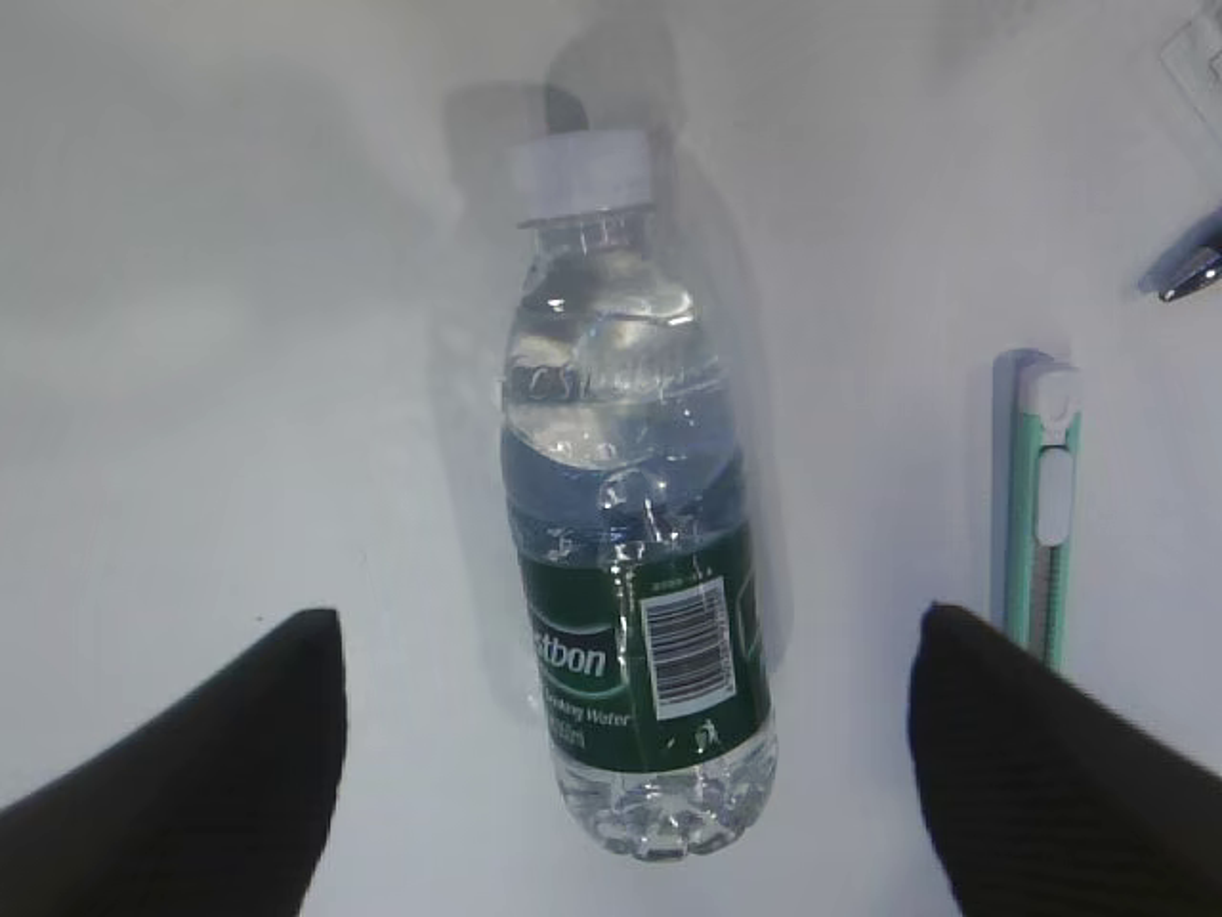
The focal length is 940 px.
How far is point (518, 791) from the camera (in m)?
0.291
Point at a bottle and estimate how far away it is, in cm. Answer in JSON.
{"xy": [621, 457], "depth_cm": 20.7}
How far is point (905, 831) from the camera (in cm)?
30.0
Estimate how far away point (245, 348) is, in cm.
25.0
